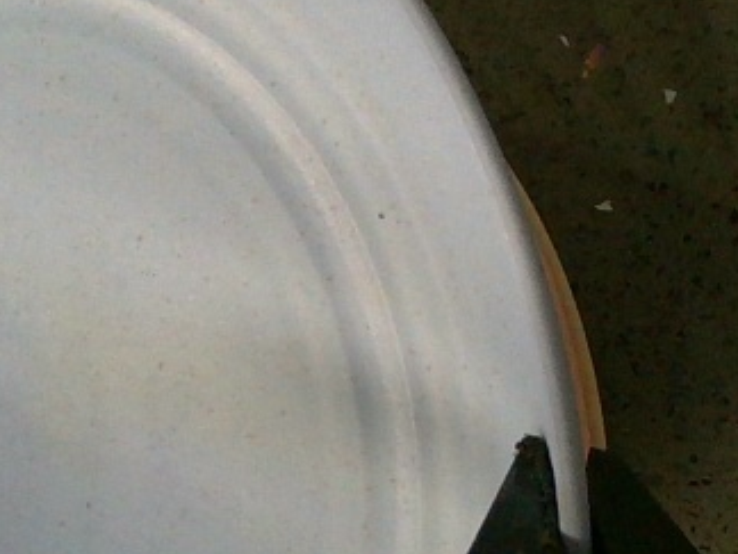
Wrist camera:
Does the spot at 561,94 or the blue plate seen at 85,311 sit farther from the camera?

spot at 561,94

Work out how far the spot at 310,64 is from the camera's viewpoint. Give it in centimeters. Digits only.

12.0

Is the spot at 128,238 in front of the spot at 611,90, as seen from the camera? Return a boolean.

True

Depth of the spot at 670,217 from the viewer? Give it in centimeters. Digits only.

16.9

camera to the spot at 543,165 distance pls
Give it in centimeters. Digits only.

18.3

Depth of the spot at 506,434 from the viewer? Give it in centimeters. Digits only.

10.8

